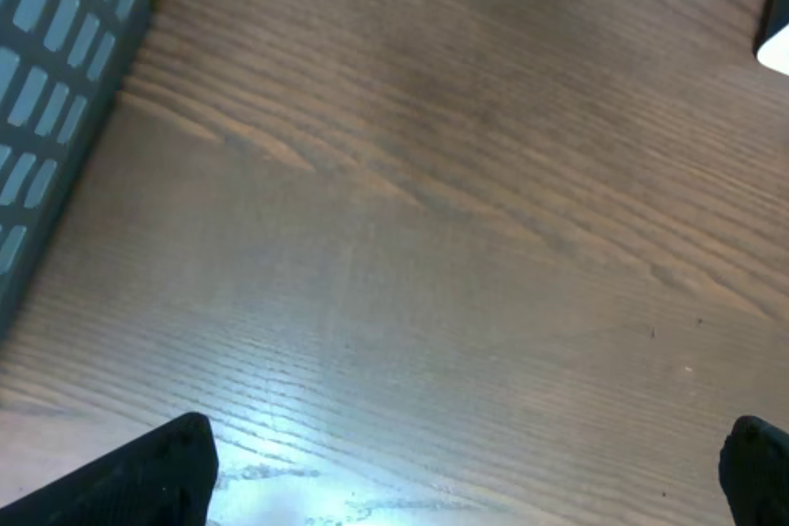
<question>From the tips of the fingers, how far is it to the grey basket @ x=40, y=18? Round it.</question>
<answer>10 inches</answer>
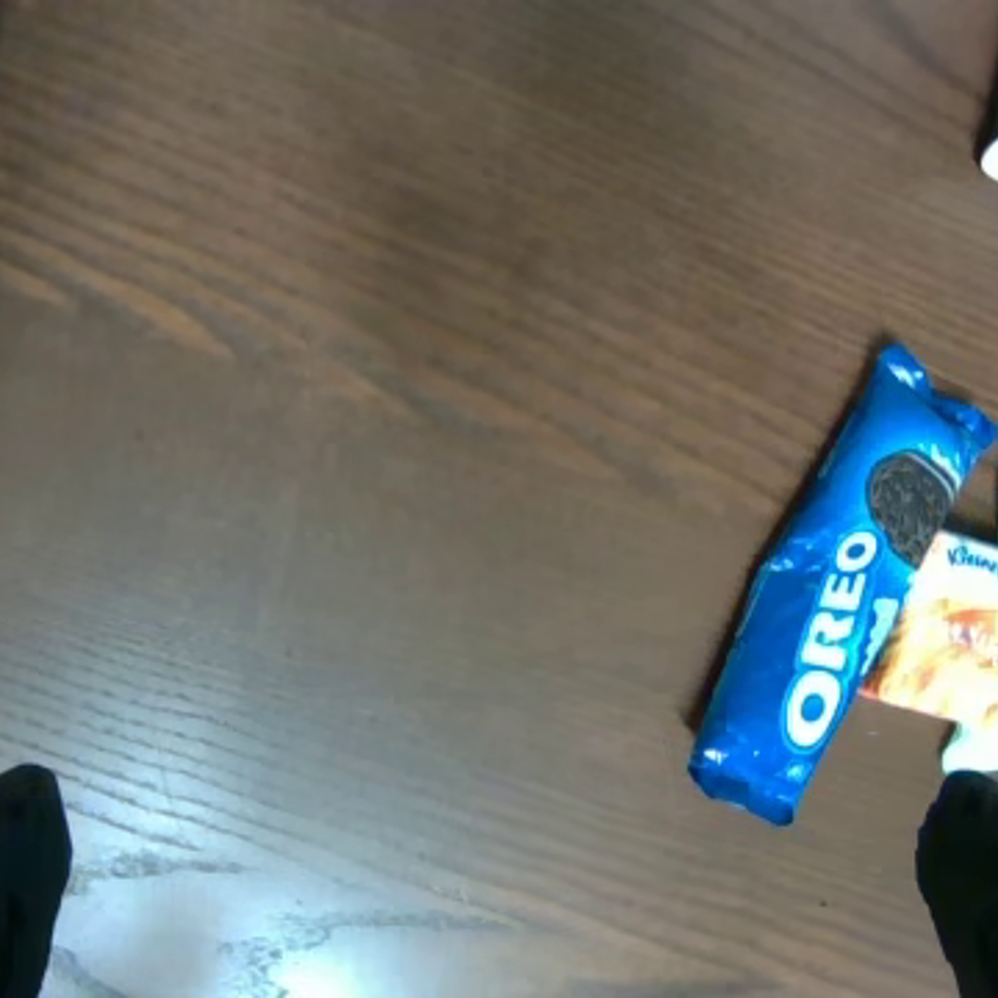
<question>From the tips of the fingers, how far is it to the glossy blue cookie packet? Round it.</question>
<answer>11 inches</answer>
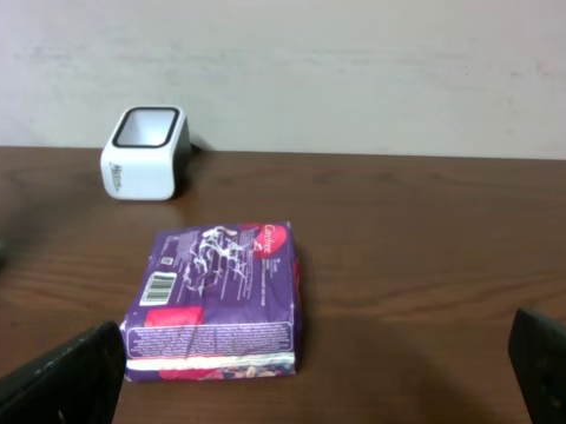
<question>From the tips of the fingers, how far is it to the purple pack? Round it.</question>
<answer>6 inches</answer>
